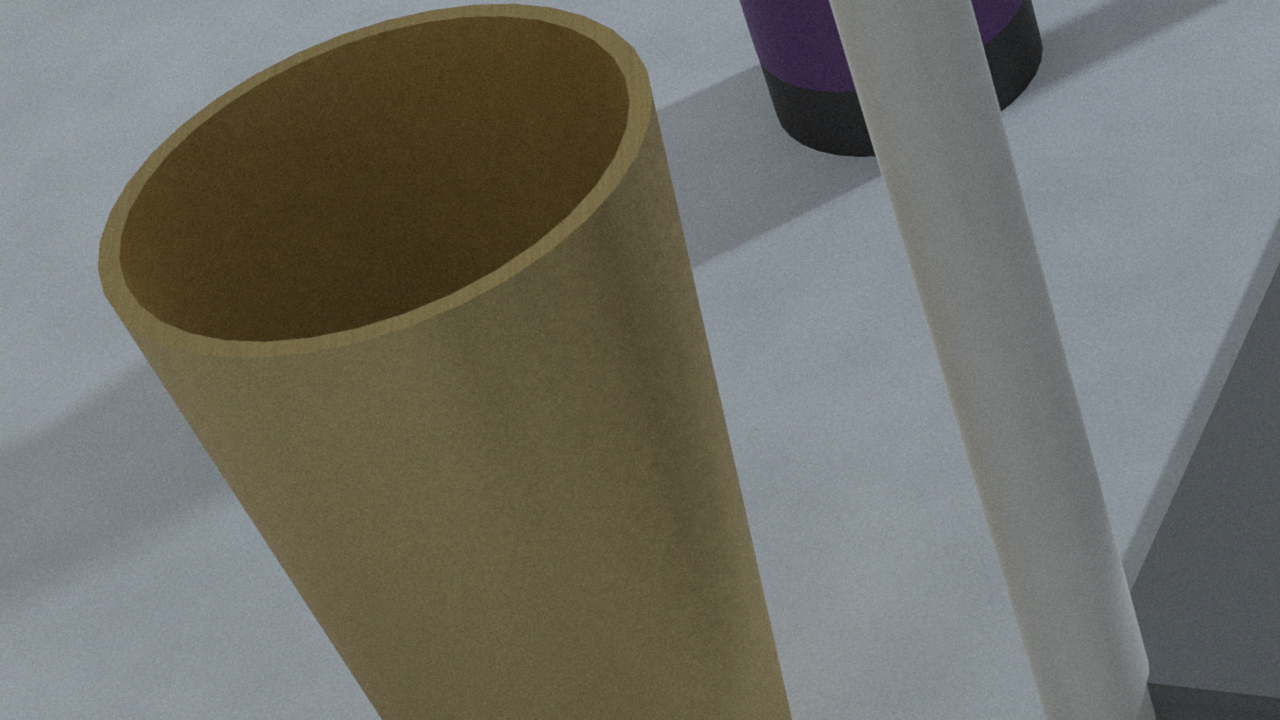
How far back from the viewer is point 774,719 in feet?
1.444

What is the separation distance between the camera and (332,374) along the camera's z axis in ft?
1.203

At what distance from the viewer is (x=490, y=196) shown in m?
0.433

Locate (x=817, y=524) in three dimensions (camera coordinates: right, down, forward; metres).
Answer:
(0.029, 0.026, 0.490)

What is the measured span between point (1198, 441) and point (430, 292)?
0.117 metres

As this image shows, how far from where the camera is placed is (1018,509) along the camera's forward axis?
1.302 feet

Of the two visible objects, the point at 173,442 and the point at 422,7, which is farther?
the point at 422,7

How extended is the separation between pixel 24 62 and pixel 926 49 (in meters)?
0.388

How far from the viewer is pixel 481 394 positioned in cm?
37.2

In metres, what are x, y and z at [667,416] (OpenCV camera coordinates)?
(0.004, 0.007, 0.395)

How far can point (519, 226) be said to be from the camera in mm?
435

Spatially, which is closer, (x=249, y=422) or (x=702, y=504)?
(x=249, y=422)

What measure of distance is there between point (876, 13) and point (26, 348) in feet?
0.964

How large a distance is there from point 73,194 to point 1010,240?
31.9cm

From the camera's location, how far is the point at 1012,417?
0.387 metres

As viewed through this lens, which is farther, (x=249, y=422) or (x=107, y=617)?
(x=107, y=617)

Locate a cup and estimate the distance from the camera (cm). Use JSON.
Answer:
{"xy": [478, 419], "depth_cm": 37.4}

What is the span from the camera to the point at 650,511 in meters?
0.398
